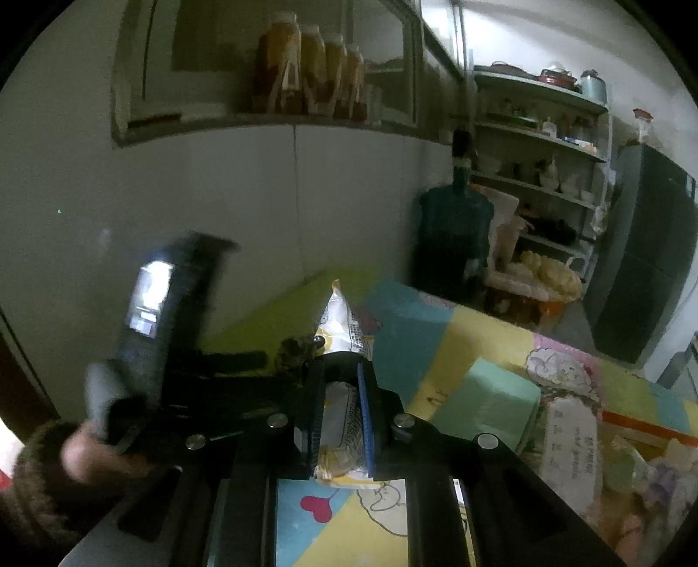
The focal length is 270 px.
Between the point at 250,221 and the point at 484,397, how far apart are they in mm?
333

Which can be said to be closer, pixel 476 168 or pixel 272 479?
pixel 272 479

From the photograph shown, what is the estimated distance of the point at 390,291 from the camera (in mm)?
417

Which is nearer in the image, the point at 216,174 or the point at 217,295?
the point at 216,174

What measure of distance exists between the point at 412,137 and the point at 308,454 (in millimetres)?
846

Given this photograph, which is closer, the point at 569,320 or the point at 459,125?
the point at 569,320

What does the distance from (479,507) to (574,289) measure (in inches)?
47.77

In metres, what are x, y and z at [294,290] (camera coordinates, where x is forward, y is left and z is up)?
(0.424, 0.079, 0.011)

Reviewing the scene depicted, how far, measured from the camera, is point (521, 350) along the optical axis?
28.7 centimetres

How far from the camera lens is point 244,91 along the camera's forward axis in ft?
0.993

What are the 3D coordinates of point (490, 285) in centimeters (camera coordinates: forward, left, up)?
(83.4, -51.2, 4.1)

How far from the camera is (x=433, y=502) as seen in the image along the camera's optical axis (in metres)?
0.046

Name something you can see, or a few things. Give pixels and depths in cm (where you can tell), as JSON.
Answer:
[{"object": "water jug", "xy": [453, 235]}, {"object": "dark fridge", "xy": [641, 253]}, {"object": "green tissue pack", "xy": [488, 405], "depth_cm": 15.4}, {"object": "white pouch", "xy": [572, 436]}]

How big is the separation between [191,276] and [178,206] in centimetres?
18.3

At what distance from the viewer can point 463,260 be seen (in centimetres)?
84.8

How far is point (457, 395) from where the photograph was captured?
165mm

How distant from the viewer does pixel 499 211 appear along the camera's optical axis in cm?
101.9

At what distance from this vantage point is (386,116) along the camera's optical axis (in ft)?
2.385
